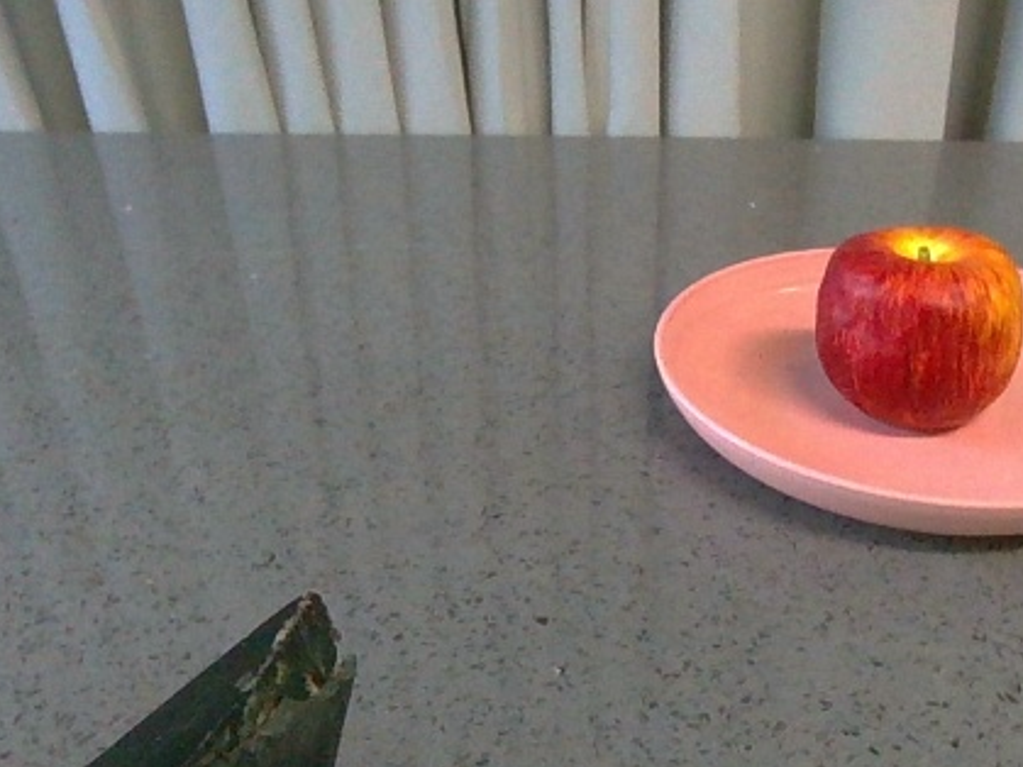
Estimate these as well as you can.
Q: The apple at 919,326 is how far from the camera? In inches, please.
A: Approximately 12.3in.
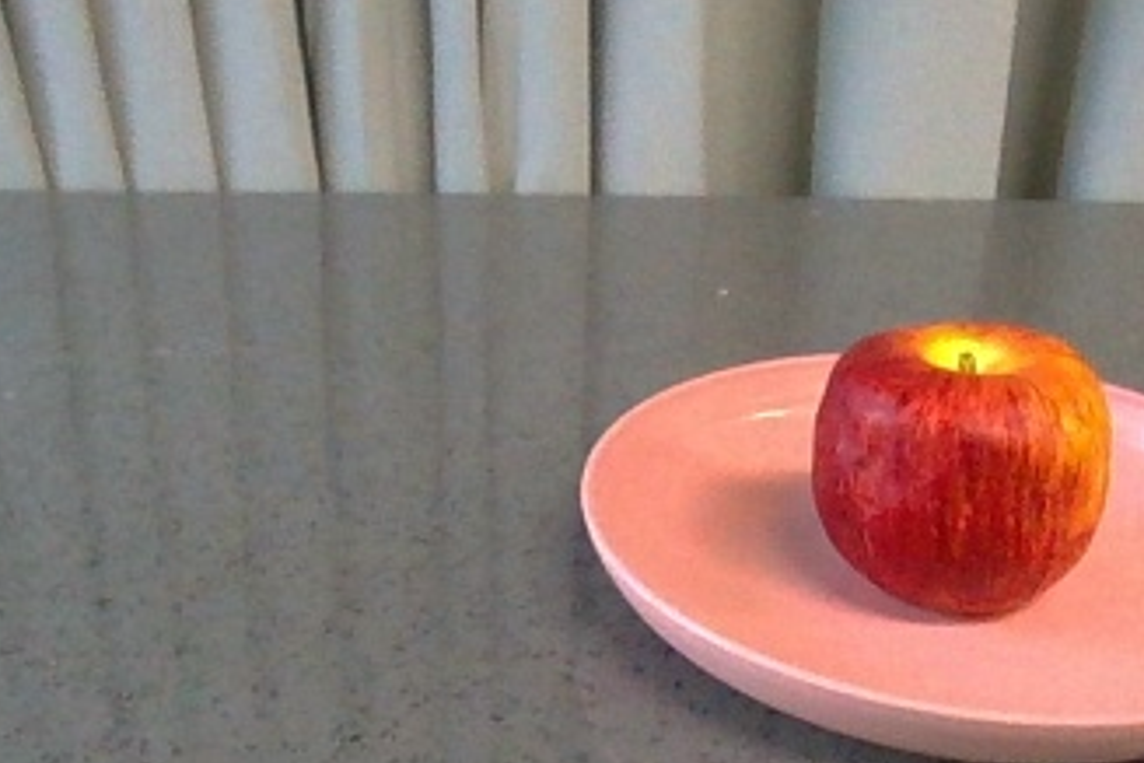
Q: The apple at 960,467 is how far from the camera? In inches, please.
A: Approximately 12.3in.
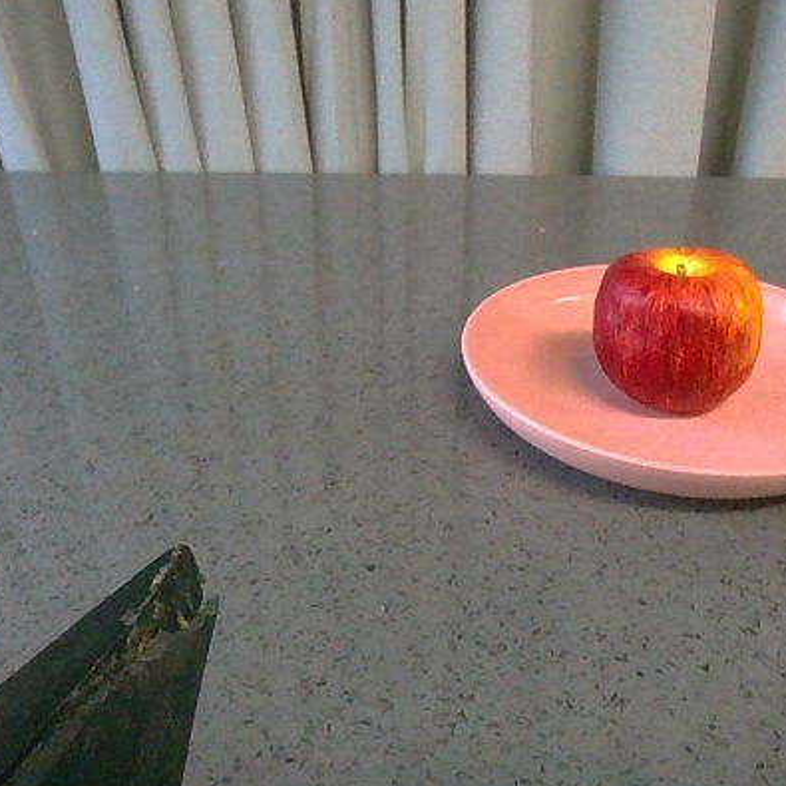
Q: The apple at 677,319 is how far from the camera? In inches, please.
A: Approximately 12.3in.
